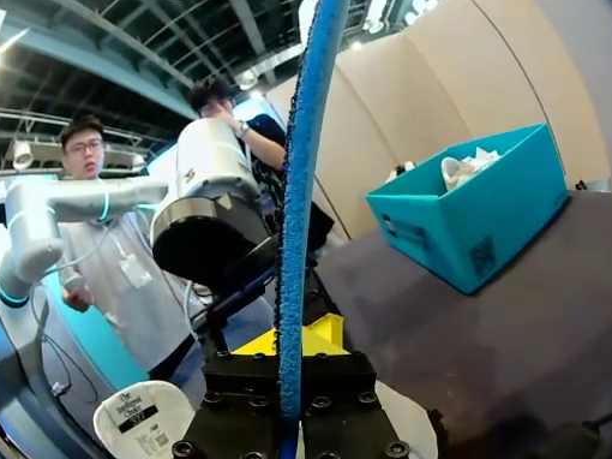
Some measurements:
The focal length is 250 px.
i need the depth for point (399, 309)
(in inches) Answer: 14in.
What's the camera depth reading for point (96, 302)? (in inches) Answer: 24in.
What distance separates point (479, 71) from the camera? (in inches) Answer: 54in.
Work out how far point (255, 28) is from the camera's viewpoint. (in inches) Answer: 151in.
Measure the straight-line distance from the insole @ (306, 156) to point (255, 28). (in inches) Answer: 222in.
Q: distance between point (399, 309) and point (479, 71)? (in inches) Answer: 84in.
